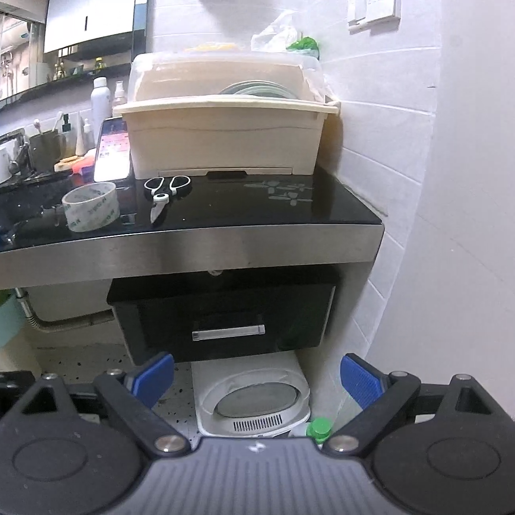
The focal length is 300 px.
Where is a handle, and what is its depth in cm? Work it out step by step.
Position in the image: (228, 332)
Endpoints: (192, 336), (264, 329)
Size in the image = √((264 − 192)² + (336 − 329)²) = 72 px
Actual size ≈ 14.1 cm
Depth = focal length × actual size / size in the image = 300 × 14.1 / 72 = 58.8 cm
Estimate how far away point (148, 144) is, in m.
0.48
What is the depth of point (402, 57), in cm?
29.2
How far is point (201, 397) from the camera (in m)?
0.72
